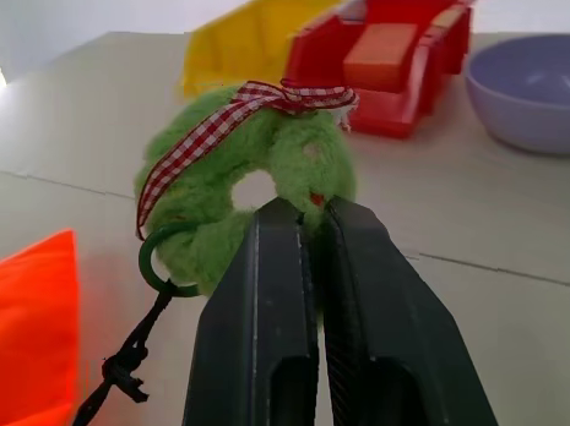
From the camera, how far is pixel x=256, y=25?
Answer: 584 mm
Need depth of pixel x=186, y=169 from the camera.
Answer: 114 mm
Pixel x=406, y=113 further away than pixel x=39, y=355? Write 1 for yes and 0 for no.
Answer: 1
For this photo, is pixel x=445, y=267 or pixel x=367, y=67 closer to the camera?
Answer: Pixel x=445, y=267
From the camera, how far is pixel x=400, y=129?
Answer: 403 mm
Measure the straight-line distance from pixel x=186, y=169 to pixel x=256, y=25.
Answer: 519 mm
